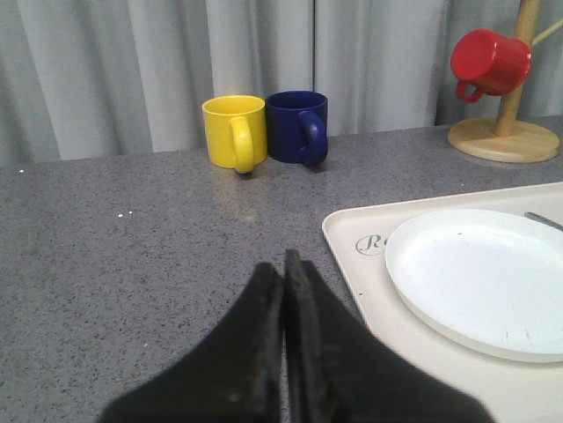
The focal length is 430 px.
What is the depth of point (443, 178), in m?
0.555
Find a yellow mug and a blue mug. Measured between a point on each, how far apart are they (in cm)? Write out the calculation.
Yellow mug: at (235, 118), depth ~ 56.6 cm
Blue mug: at (296, 114), depth ~ 57.3 cm
Gap across the image ~ 8.0 cm
Depth gap = 57.3 - 56.6 = 0.7 cm
Distance = sqrt(gap across the image**2 + depth gap**2) = sqrt(8.0**2 + 0.7**2) = 8.0 cm
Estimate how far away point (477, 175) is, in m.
0.555
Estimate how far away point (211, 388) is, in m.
0.062
